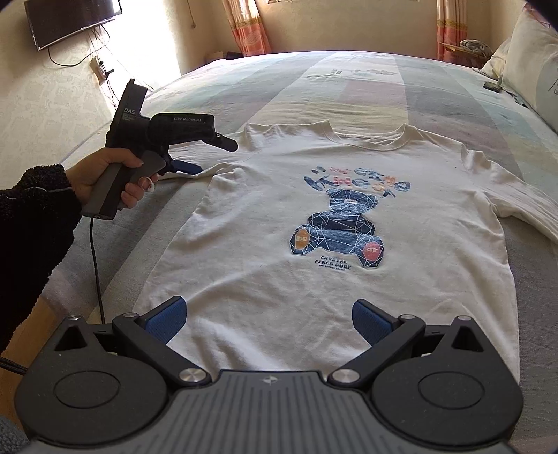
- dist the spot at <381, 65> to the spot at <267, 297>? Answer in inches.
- 41.8in.
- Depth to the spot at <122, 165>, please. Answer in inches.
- 11.0in.
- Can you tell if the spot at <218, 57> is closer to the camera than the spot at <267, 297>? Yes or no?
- No.
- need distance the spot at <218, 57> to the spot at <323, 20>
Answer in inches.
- 43.5in.
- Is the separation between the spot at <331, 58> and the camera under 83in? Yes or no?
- Yes.
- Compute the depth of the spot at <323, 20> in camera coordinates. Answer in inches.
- 67.2in.
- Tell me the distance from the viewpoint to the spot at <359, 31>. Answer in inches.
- 65.6in.
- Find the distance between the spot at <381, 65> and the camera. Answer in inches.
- 32.2in.
